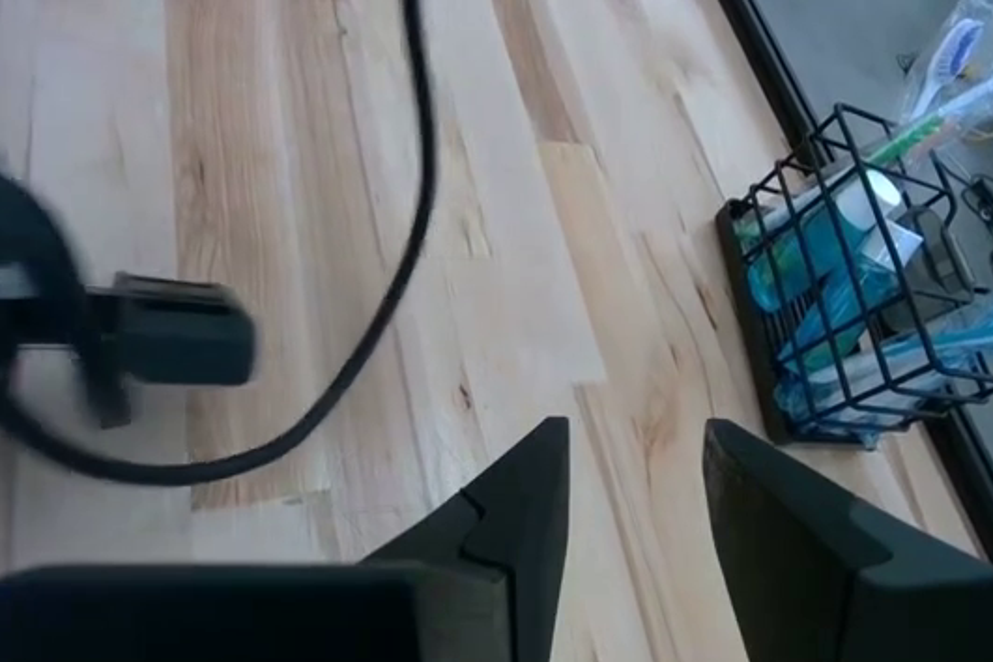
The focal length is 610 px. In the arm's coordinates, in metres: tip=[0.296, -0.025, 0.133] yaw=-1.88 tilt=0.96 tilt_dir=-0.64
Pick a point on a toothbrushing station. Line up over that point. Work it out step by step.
Toothbrushing station: at (851, 302)
Spot straight below the gripper: (437, 570)
Offset right in the picture: about 0.176 m
Offset up in the picture: about 0.129 m
Picture right, in the arm's axes = (cos(yaw), sin(yaw)) = (cos(-1.88), sin(-1.88)) = (-0.304, -0.953)
Picture up, in the arm's axes = (-sin(yaw), cos(yaw)) = (0.953, -0.304)
Move = offset right * picture right + offset up * picture up = 0.176 * (-0.304, -0.953) + 0.129 * (0.953, -0.304) = (0.069, -0.207) m
Goal = tip + move = (0.296, -0.025) + (0.069, -0.207) = (0.365, -0.232) m
Length of the move = sqrt(0.069^2 + (-0.207)^2) = 0.218 m
Lined up to begin with (within 0.02 m)? 0.218 >= 0.02, so no
